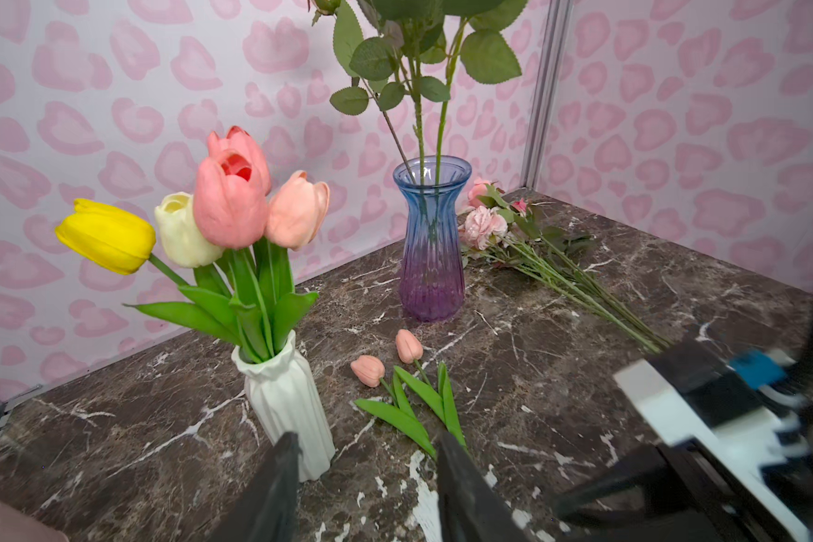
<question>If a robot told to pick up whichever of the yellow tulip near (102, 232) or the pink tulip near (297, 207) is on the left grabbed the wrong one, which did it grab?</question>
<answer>the pink tulip</answer>
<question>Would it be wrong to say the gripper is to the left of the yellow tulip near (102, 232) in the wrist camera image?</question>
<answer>yes</answer>
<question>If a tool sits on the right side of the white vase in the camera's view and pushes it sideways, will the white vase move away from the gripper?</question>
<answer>yes</answer>
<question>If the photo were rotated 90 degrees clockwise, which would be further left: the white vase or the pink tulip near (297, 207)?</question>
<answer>the white vase</answer>
